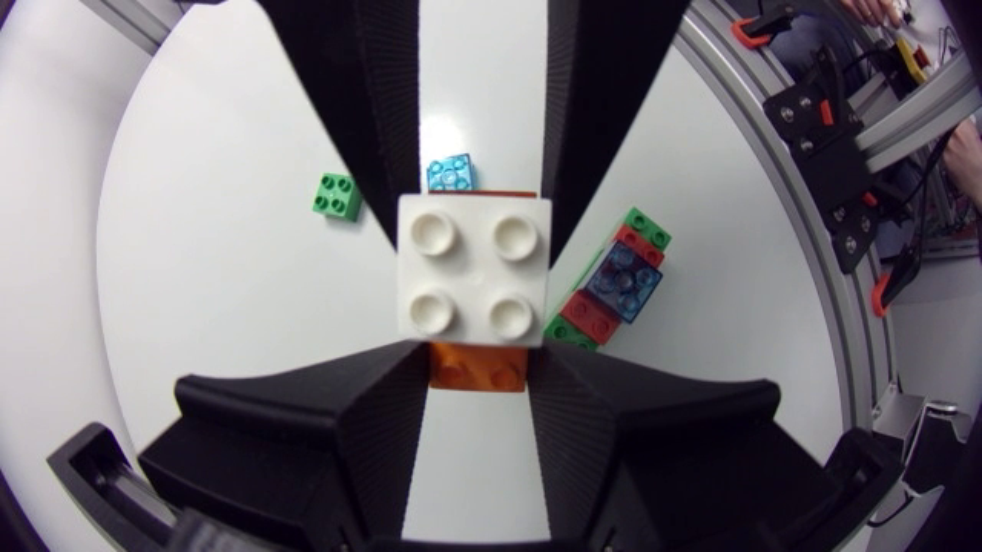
Prompt: open gripper how much for the white brick at 471,272? Round it. Write numbers in words.
Response: Three centimetres.

Prompt: Compute the depth of the small green brick at 333,195 in camera coordinates. Round it. Write numbers in words.
Response: Twenty-four centimetres.

Prompt: What is the true 3D distance from the small green brick at 333,195 to the white brick at 471,272? Round it. Write numbers in words.
Response: Twenty-one centimetres.

